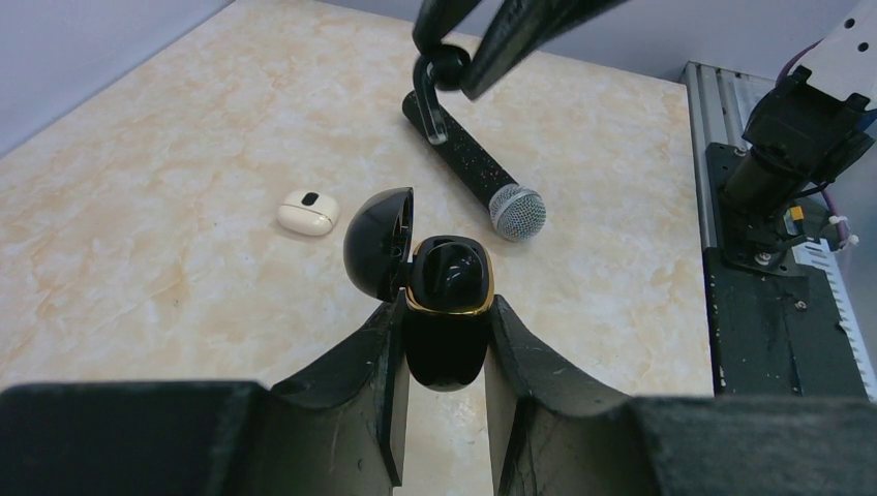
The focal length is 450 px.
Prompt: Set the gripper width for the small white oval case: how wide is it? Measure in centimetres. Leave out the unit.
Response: 5.2

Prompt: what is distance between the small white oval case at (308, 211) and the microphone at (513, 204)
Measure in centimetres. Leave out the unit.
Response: 18.6

